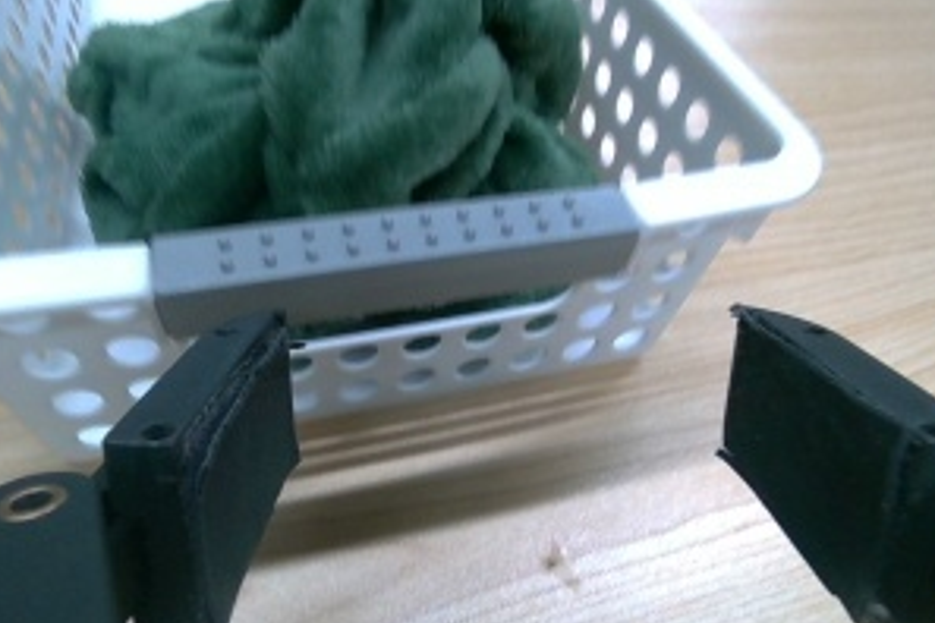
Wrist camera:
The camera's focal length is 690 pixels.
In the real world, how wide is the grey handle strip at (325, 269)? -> 1.6 cm.
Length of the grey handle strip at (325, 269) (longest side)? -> 8.0 cm.
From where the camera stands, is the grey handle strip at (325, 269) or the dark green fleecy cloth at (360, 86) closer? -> The grey handle strip.
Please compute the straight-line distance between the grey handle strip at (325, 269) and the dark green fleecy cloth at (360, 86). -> 5.1 cm.
